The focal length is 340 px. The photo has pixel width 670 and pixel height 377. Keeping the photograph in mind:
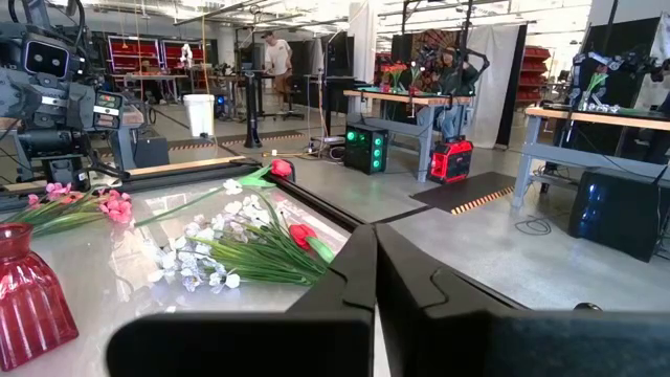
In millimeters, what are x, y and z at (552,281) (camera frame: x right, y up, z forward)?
(1243, -531, 1912)

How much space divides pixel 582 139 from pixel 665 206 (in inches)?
24.74

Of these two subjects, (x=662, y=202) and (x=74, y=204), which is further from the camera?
(x=662, y=202)

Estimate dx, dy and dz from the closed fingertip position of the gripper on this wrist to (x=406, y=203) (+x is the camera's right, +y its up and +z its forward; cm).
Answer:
(62.8, -11.9, 287.3)

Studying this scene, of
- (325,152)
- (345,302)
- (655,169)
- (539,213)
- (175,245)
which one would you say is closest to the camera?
(345,302)

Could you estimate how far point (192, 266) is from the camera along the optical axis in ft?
1.268

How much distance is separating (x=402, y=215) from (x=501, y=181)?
5.007ft

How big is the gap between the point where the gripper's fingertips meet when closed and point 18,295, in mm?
322

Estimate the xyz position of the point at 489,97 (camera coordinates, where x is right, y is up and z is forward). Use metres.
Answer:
(2.145, 1.244, 4.650)

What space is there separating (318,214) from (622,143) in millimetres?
2474

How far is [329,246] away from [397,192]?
9.266ft

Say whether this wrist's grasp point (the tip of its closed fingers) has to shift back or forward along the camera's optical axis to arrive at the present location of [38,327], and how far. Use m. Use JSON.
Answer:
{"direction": "forward", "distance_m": 0.177}

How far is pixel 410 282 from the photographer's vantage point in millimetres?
69

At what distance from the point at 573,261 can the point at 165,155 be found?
9.828ft

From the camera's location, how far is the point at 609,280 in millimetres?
1939

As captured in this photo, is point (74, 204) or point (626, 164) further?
point (626, 164)

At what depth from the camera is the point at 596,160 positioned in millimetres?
2265

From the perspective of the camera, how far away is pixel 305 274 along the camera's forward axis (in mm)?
394

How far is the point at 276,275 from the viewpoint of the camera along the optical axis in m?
0.388

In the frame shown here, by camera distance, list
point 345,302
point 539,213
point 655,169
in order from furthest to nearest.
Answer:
1. point 539,213
2. point 655,169
3. point 345,302

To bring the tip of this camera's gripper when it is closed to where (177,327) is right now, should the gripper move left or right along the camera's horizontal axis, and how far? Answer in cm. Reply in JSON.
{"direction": "left", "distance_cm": 2.6}

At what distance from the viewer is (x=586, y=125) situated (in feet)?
7.601

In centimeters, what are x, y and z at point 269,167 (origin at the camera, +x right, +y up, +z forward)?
(-14.8, 4.8, 77.7)

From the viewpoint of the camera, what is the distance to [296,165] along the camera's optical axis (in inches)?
155.18

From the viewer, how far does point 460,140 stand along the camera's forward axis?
3557mm

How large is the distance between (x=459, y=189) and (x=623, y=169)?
1.357 m

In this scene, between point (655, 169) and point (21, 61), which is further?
point (655, 169)
